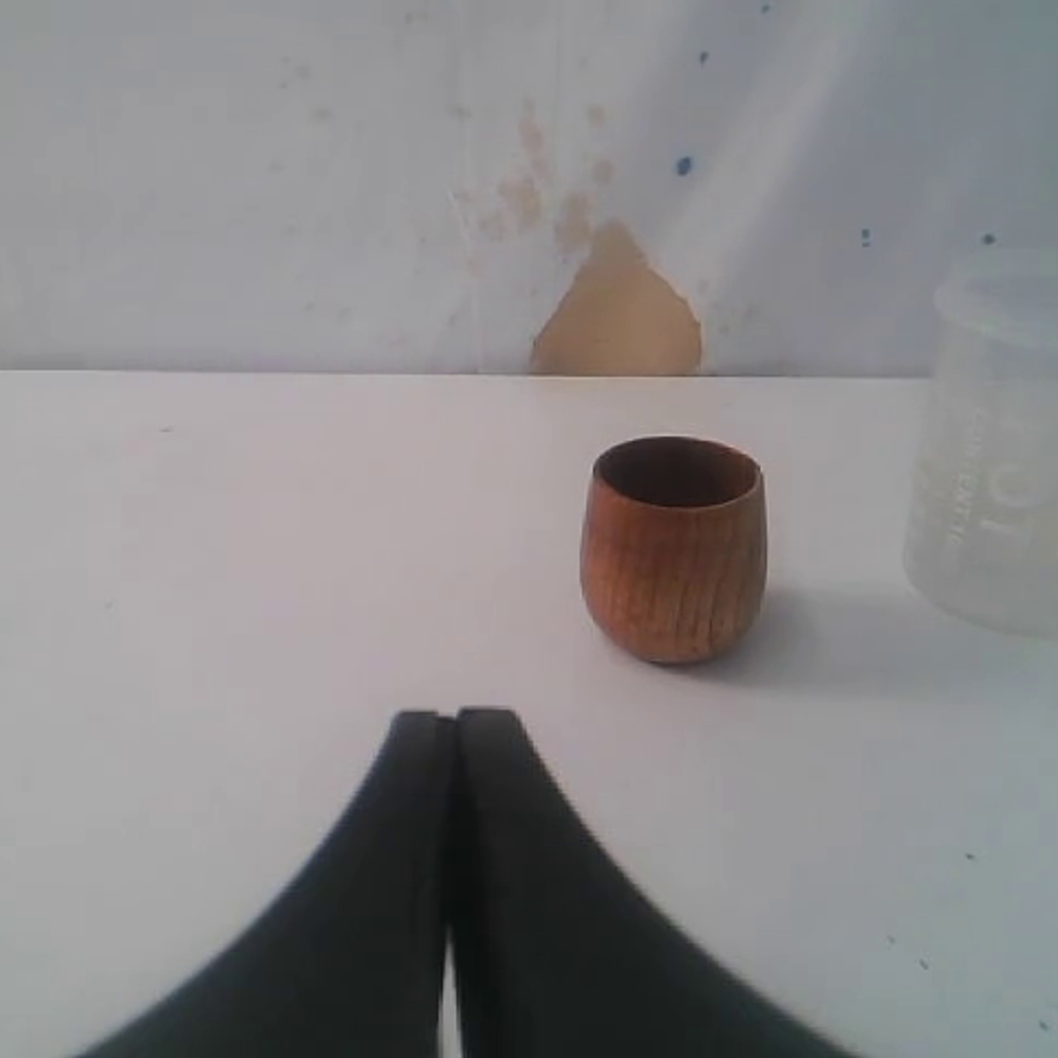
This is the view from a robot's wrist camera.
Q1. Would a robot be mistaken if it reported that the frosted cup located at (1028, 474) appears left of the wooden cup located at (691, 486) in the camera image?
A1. yes

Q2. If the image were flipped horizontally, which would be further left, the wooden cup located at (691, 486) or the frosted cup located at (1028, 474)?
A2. the frosted cup

